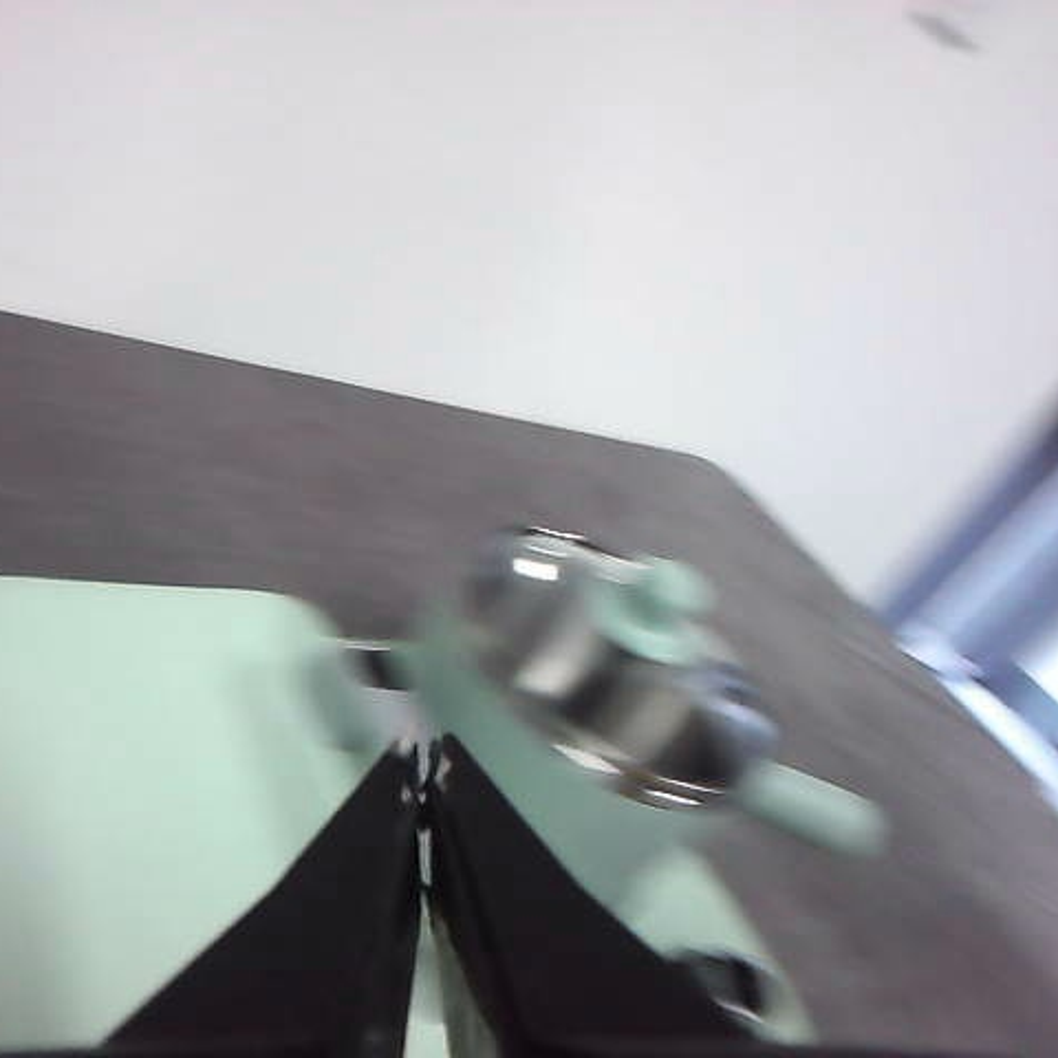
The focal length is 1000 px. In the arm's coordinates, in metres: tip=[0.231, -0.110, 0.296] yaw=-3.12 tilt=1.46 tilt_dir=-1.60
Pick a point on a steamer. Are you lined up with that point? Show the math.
Steamer: pixel (629, 673)
Spot straight below the gripper: below the picture
Gap right in the picture ≈ 0.138 m
Gap up in the picture ≈ 0.235 m
Picture right, in the arm's axes = (cos(yaw), sin(yaw)) = (cos(-3.12), sin(-3.12)) = (-1.000, -0.022)
Picture up, in the arm's axes = (-sin(yaw), cos(yaw)) = (0.022, -1.000)
Move = gap right × picture right + gap up × picture up = 0.138 × (-1.000, -0.022) + 0.235 × (0.022, -1.000) = (-0.133, -0.238) m
New position = tip + move = (0.231, -0.110) + (-0.133, -0.238) = (0.098, -0.348) m
Length of the move = √((-0.133)² + (-0.238)²) = 0.273 m
Lined up (within 0.02 m)? 0.273 ≥ 0.02, so no
